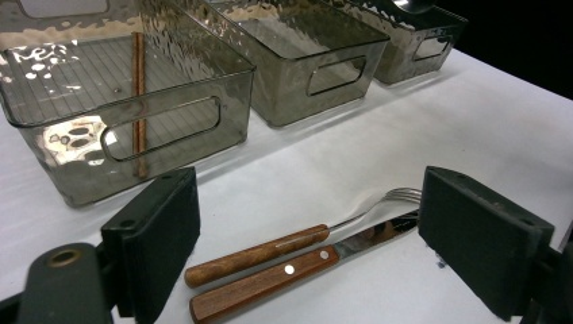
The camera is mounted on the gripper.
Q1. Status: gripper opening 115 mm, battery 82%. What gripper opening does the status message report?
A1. The reported gripper opening is 115 mm.

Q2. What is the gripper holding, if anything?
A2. Nothing

Q3. Find the depth of the spot at pixel (145, 172). In cm, please.
A3. 21.9

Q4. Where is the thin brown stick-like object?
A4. In the left see-through bin

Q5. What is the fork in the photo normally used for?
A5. It is used for picking up food and eating it.

Q6. Measure the straight-line distance from the knife near (270, 278) to the fork near (270, 249). In cm, please.
A6. 1.8

Q7. Work out how far the fork near (270, 249) is from the camera's viewpoint. In cm, please.
A7. 19.1

Q8. Can you tell how much farther the camera is from the spot at pixel (407, 42) than from the spot at pixel (485, 255), in cm?
A8. 28.6

